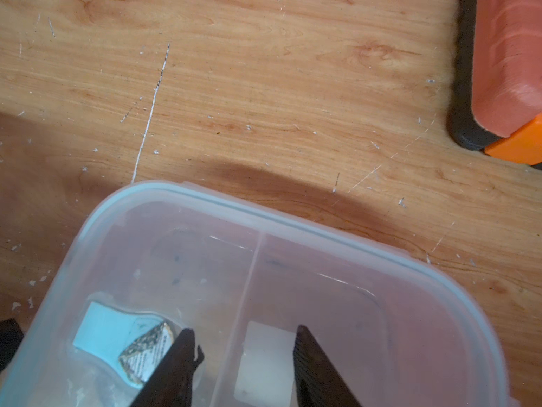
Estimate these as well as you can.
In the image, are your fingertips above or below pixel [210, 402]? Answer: In the image, the fingertips are above pixel [210, 402].
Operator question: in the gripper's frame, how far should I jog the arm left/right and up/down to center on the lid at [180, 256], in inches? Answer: Shift 2.0 in left and 0.9 in down.
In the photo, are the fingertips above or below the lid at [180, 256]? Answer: In the photo, the fingertips are below the lid at [180, 256].
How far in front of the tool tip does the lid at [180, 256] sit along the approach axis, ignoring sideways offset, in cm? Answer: It's 8.0 cm.
